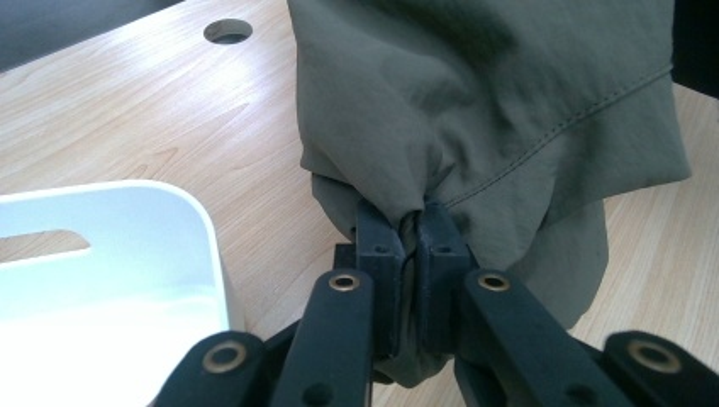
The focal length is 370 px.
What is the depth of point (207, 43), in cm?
37.0
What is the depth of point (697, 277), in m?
0.247
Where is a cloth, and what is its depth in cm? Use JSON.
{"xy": [487, 104], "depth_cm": 11.3}
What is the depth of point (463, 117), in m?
0.114
